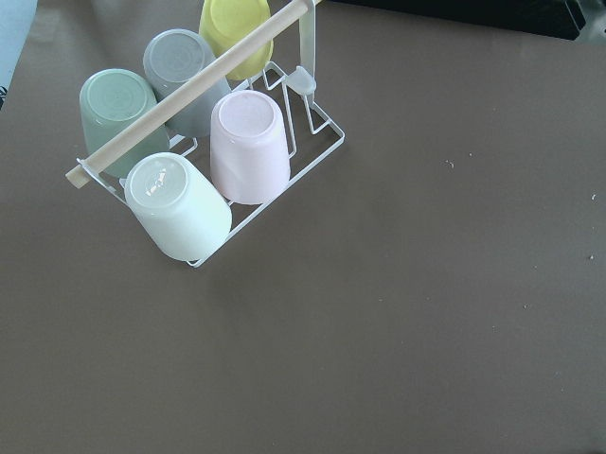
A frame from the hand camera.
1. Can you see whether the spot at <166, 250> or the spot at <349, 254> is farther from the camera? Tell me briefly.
The spot at <349, 254>, by depth.
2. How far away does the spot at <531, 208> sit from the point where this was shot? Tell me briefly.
499 millimeters or so.
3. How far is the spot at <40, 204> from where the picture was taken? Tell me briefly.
The spot at <40, 204> sits about 491 millimeters away.
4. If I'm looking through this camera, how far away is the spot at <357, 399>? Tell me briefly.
Close to 451 millimeters.
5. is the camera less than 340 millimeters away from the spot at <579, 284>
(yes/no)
no
